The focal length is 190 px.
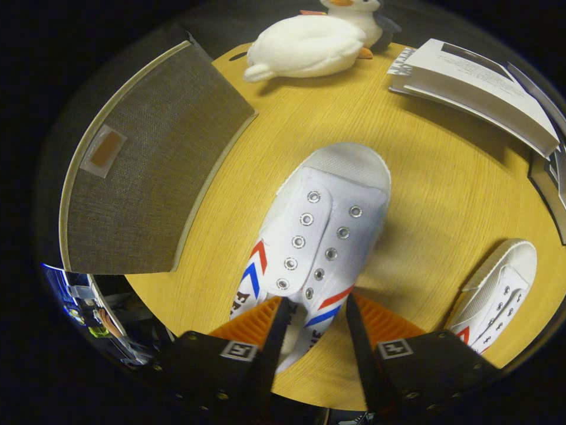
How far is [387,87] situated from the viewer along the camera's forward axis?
17.9 centimetres

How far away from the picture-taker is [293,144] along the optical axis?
0.656 feet

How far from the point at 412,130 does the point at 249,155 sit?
0.622ft

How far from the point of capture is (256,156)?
0.695 feet

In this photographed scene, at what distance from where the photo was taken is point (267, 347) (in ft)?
0.247

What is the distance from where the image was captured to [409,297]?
137mm

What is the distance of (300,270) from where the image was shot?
0.125m

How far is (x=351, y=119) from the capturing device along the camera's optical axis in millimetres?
186

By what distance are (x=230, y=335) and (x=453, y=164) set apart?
0.259 m

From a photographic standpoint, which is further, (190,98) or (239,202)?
(239,202)

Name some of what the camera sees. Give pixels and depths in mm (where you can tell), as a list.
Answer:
- white shoe (318, 236)
- storage box (147, 171)
- small square black-and-white marker tag (239, 350): 63 mm

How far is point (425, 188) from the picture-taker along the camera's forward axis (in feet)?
0.492

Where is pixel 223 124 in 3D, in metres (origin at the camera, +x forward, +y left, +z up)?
(0.189, 0.071, 0.111)

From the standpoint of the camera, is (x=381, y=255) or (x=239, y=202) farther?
(x=239, y=202)

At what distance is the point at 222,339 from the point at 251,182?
0.566 feet

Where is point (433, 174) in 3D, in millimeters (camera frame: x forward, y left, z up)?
(149, -149, 47)

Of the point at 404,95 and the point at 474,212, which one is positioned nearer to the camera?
the point at 474,212

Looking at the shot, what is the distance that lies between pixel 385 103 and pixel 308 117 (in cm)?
9.9
